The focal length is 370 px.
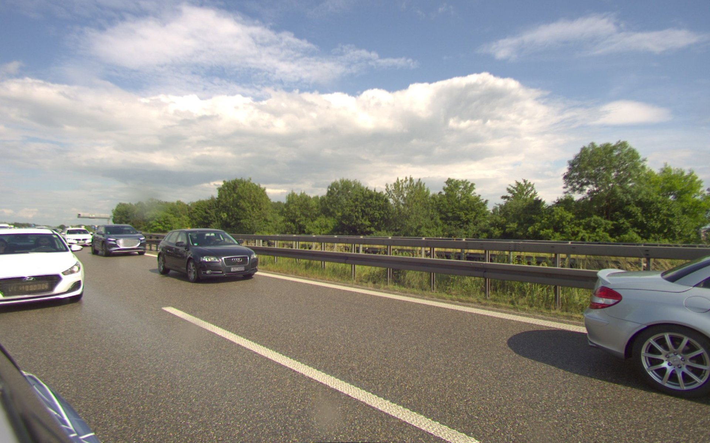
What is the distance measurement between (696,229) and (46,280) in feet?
121

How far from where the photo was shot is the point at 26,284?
266 inches

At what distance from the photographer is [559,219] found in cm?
2846

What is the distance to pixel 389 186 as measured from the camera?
146ft

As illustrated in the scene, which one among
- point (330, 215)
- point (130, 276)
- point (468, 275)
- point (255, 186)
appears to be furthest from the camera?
point (255, 186)

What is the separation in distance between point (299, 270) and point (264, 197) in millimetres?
59688

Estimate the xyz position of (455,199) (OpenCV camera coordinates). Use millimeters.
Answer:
(12063, -2332, 42025)

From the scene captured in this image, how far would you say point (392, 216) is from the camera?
45555 millimetres

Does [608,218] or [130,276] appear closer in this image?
[130,276]

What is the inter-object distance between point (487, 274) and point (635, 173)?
89.8ft

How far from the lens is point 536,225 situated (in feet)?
100.0

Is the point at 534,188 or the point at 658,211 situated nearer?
the point at 658,211

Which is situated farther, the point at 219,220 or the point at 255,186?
the point at 219,220

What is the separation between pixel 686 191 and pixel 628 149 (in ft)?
29.4

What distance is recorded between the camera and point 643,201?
88.7ft

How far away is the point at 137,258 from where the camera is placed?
59.6 feet

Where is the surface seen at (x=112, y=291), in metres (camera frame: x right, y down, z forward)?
(-5.47, 1.60, 8.51)

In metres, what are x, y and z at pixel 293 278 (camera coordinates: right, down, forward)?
(-1.61, 1.63, 10.62)

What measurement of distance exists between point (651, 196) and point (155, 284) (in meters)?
33.7

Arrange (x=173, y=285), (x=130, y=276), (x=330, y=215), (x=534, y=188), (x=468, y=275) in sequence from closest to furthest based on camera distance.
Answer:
(x=468, y=275)
(x=173, y=285)
(x=130, y=276)
(x=534, y=188)
(x=330, y=215)

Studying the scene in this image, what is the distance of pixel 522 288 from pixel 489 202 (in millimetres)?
32405

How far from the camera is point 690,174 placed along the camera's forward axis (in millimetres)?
32989

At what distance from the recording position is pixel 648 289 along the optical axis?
132 inches
